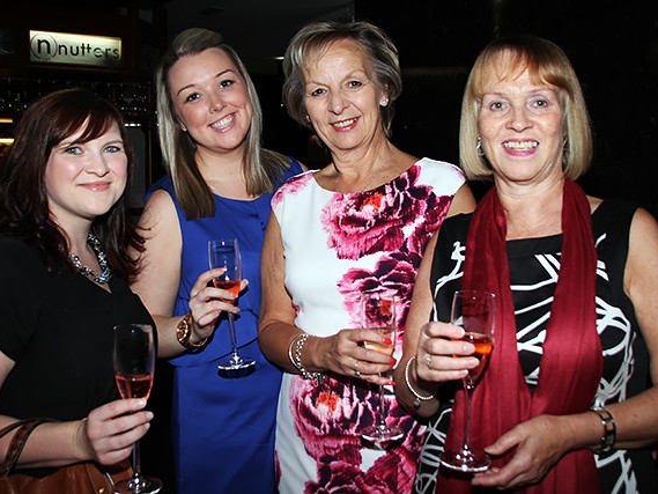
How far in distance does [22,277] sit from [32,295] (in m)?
0.06

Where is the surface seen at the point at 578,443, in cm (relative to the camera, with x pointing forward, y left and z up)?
(160, -62, -49)

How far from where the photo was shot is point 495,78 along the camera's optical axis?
1.88 m

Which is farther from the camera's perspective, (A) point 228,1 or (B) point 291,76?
(A) point 228,1

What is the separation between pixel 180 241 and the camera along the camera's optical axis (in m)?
2.57

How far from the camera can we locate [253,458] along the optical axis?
255 cm

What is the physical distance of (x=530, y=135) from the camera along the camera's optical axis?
1.83 m

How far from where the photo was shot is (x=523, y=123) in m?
1.82

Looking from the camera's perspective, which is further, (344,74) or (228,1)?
(228,1)

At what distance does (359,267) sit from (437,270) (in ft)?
1.01

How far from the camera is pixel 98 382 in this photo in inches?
73.6

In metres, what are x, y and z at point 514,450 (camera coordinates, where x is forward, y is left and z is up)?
(1.72, -0.49, -0.54)

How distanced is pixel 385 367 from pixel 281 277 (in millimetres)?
711

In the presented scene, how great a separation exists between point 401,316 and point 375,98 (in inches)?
31.4

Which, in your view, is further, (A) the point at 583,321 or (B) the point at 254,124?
(B) the point at 254,124

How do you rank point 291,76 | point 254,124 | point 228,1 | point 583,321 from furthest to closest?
point 228,1, point 254,124, point 291,76, point 583,321

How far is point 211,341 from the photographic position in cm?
255

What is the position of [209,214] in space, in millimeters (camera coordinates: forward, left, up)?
(2606, 488, 133)

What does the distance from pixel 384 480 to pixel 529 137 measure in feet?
3.93

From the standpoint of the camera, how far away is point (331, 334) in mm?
2202

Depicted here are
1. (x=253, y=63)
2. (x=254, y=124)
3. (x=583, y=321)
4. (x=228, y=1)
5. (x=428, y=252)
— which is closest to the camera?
(x=583, y=321)

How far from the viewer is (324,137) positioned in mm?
2342

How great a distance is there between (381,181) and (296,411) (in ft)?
2.88
